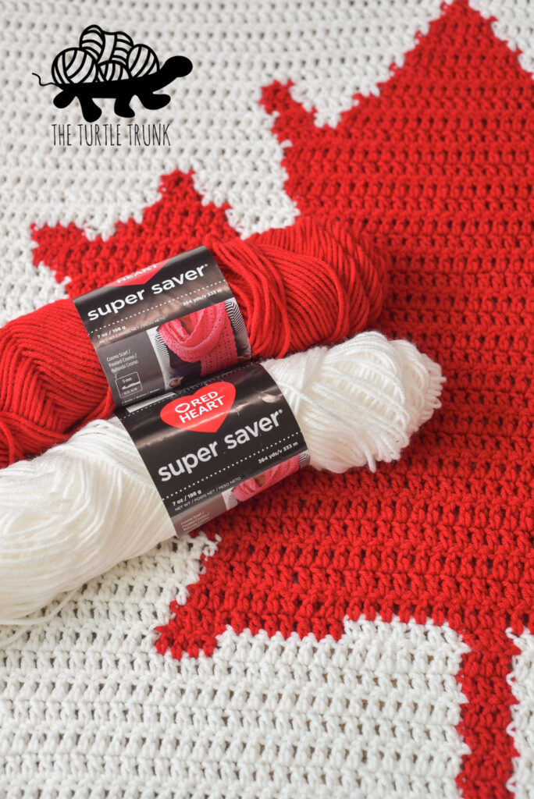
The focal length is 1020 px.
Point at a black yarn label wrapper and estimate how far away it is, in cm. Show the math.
Position in the image: (217, 443)
Edge pixels: (147, 469), (292, 414)
Size in pixels = sqrt((292 - 147)^2 + (469 - 414)^2) = 155 px
Physical size ≈ 9.0 cm
Depth = focal length * physical size / size in pixels = 1020 * 9.0 / 155 = 59.2 cm
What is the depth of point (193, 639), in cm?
60.4
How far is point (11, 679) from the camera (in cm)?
60.3
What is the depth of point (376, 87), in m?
0.71
